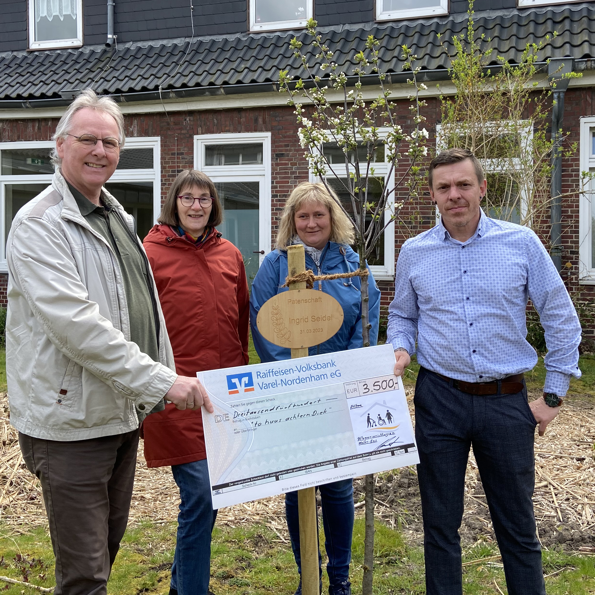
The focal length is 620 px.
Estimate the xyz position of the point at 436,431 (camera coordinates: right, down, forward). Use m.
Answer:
(0.59, 0.57, 2.63)

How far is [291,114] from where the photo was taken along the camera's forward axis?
957 cm

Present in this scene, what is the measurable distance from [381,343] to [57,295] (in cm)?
786

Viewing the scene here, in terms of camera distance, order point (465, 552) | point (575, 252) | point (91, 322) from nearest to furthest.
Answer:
point (91, 322) < point (465, 552) < point (575, 252)

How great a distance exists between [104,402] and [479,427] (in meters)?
1.48

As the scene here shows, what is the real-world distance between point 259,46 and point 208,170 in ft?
7.12

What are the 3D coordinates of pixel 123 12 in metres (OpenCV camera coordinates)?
(-3.13, -5.13, 11.21)

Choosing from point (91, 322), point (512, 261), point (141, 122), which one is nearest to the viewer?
point (91, 322)

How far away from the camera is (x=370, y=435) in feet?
8.30

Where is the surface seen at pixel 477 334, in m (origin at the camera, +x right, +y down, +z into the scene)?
(0.74, 0.15, 2.56)

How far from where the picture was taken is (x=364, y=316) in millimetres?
2959

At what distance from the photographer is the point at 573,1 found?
916 centimetres

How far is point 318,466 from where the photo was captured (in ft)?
7.98

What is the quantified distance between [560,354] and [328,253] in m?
1.16

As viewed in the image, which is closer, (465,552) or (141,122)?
(465,552)

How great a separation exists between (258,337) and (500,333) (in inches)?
45.5

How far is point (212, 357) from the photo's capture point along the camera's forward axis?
2.89 m

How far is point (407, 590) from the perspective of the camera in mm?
3178

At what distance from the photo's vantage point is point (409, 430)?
2.59 metres

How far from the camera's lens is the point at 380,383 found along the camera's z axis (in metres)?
2.60

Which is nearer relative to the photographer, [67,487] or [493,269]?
[67,487]

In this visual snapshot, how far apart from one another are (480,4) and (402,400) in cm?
879
